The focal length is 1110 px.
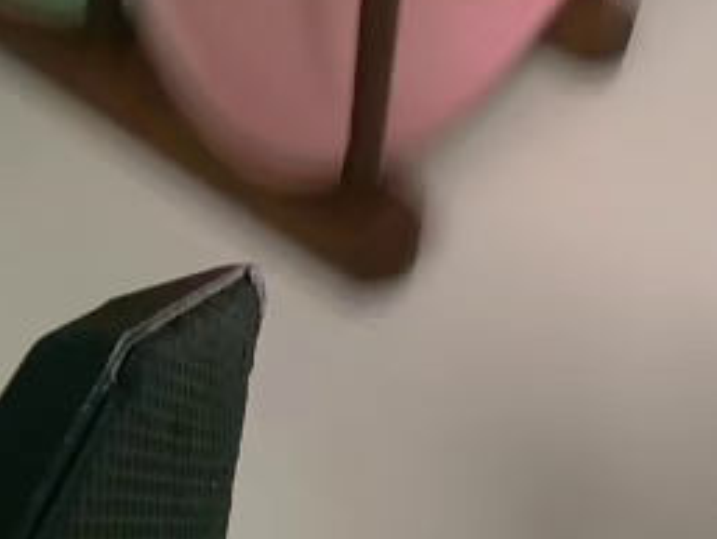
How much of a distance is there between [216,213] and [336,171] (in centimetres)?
3.7

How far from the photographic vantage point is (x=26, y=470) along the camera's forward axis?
6.8 cm

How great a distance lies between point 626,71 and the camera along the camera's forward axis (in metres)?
0.298

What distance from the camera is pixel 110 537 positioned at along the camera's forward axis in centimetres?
7.3

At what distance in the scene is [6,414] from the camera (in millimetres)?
73

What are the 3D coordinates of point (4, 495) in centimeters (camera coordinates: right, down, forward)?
(-2.0, 1.3, 6.7)

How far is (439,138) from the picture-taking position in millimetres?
279

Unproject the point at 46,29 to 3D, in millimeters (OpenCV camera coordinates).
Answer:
(-73, -57, 274)

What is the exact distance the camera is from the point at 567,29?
296 millimetres

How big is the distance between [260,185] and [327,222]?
0.020 m

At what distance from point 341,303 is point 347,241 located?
0.54 inches

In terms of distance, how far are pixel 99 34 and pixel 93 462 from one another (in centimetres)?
20.8

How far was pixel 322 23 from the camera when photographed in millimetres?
210

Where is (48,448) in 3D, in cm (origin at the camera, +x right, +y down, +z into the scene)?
(-1.8, 1.1, 7.0)

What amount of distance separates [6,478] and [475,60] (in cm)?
21.4

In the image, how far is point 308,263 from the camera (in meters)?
0.254

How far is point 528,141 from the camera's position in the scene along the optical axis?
280 millimetres
